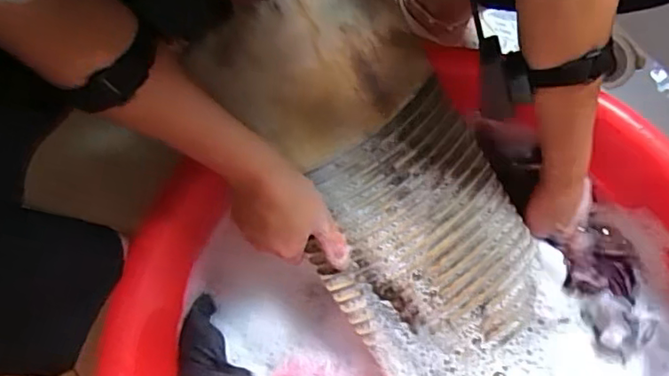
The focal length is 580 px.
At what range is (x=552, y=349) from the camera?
0.572m

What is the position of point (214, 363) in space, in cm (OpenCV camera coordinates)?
(-11.2, 16.4, 56.5)

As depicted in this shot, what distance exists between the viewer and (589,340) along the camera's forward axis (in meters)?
0.572

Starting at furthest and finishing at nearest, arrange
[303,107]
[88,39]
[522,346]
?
[522,346], [303,107], [88,39]

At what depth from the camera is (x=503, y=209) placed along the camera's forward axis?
0.557 metres

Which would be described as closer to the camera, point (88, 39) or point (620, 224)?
point (88, 39)

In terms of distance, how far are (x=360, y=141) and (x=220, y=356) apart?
0.244 m

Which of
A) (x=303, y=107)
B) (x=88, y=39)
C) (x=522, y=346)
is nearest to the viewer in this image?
(x=88, y=39)

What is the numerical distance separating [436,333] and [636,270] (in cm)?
22.2

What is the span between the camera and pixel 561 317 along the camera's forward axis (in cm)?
56.7

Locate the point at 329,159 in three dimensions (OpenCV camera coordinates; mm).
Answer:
(-4, -26, 526)

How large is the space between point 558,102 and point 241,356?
0.384 m

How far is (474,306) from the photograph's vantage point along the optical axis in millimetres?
563

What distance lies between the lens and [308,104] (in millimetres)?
517

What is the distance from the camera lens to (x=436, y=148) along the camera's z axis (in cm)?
53.9

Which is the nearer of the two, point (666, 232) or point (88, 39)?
point (88, 39)

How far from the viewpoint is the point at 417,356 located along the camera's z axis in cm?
56.2

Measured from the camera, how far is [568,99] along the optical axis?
460 millimetres

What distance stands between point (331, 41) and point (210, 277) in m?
0.262

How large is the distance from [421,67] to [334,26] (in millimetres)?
88

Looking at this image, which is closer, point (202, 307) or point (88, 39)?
point (88, 39)

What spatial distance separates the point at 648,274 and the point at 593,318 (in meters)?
0.076

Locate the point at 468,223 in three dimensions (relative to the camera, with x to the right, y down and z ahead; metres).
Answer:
(0.128, 0.034, 0.554)
